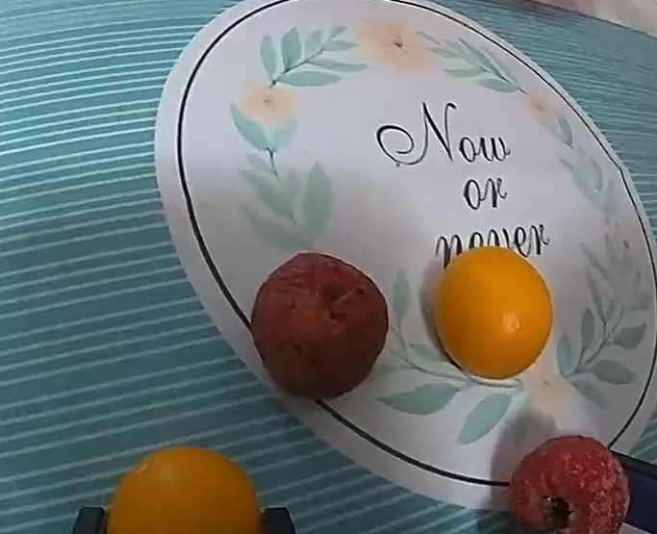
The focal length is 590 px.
- Roughly how far is the spot at pixel [502, 190] from the spot at pixel [288, 65] in the actual scene?
(1) 4.4 centimetres (2) 8.5 centimetres
- (2)
- I'd like the distance from the camera to the spot at pixel [382, 266].
(1) 17.1 centimetres (2) 29.7 centimetres
- (1)
- What's the depth of the spot at pixel [136, 509] in this frame?
(1) 9.6 centimetres (2) 16.8 centimetres
- (1)
